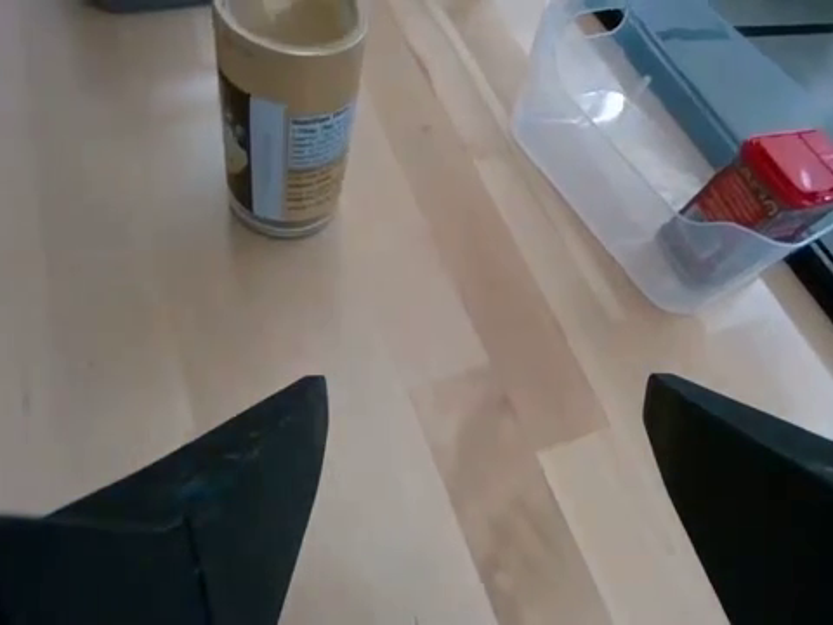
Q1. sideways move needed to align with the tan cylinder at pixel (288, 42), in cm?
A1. Maybe 6.7 cm to the left.

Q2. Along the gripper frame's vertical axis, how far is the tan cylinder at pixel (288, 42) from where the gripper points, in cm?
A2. Move 7.7 cm up.

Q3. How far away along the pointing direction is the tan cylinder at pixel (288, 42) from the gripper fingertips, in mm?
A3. Approx. 148 mm.

